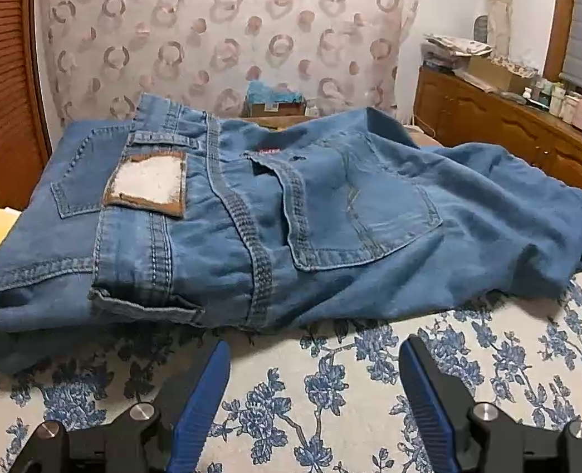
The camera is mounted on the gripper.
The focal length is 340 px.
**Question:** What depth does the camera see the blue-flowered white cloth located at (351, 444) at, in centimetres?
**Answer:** About 14.7 centimetres

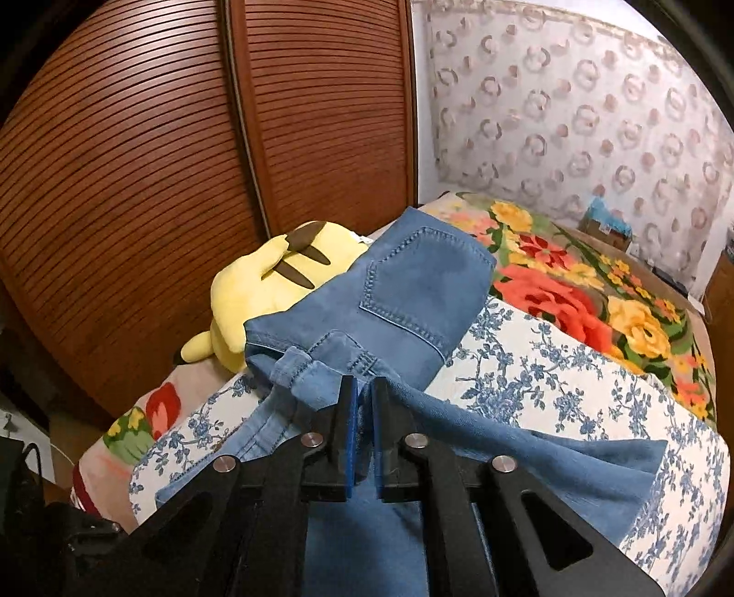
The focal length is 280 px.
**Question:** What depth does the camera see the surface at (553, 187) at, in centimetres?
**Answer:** About 147.1 centimetres

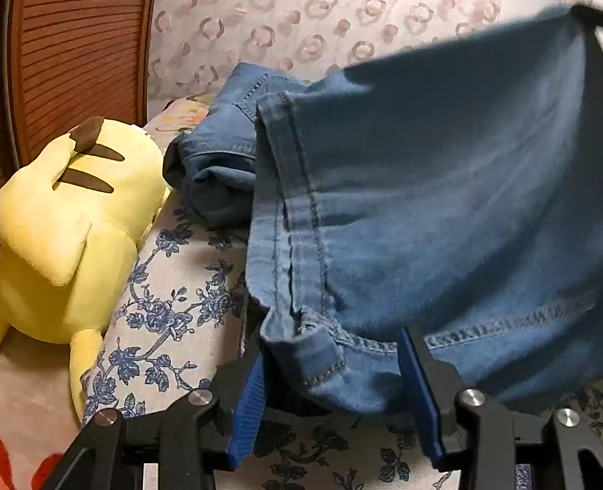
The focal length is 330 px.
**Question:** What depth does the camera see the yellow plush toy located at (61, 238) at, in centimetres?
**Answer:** About 31.4 centimetres

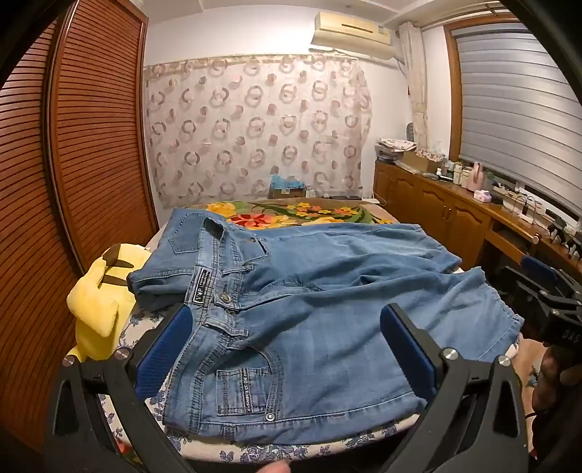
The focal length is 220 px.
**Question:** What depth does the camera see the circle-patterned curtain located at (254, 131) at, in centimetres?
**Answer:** About 196.7 centimetres

